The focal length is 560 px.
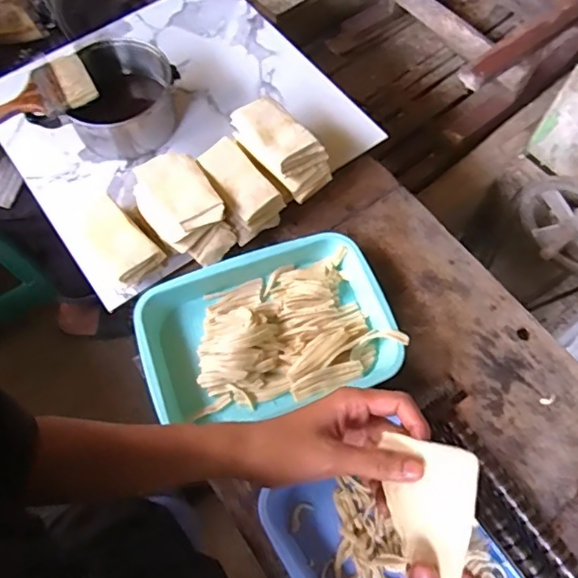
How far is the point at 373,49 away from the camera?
142.2cm

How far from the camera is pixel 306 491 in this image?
66.0 centimetres

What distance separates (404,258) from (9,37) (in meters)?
1.027

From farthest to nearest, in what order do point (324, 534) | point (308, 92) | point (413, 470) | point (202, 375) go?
point (308, 92) > point (202, 375) > point (324, 534) > point (413, 470)

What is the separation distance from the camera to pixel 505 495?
0.432m

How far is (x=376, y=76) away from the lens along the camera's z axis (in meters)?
1.411

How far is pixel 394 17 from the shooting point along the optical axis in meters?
1.466

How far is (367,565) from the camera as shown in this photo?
62.2cm

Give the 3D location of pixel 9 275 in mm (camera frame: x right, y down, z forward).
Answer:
(-733, -35, 1459)

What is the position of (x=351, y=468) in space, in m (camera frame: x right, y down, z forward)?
(0.042, 0.121, 0.375)

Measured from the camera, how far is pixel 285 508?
2.134ft

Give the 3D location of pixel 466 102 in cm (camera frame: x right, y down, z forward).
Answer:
(44.3, -46.5, 139.0)

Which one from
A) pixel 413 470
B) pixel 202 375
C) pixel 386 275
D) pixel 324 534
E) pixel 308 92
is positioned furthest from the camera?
pixel 308 92

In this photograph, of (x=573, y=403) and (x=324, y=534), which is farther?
(x=573, y=403)

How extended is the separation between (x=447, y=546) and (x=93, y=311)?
51.57 inches

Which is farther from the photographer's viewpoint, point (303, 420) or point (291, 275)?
point (291, 275)

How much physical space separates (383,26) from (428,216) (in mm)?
859

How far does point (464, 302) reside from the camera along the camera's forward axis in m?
0.762

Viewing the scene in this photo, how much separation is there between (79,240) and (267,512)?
0.422 m

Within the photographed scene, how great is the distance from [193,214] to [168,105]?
8.76 inches

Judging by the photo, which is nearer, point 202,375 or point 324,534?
point 324,534

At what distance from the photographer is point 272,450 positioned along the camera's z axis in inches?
15.35

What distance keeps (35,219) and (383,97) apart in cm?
88.6
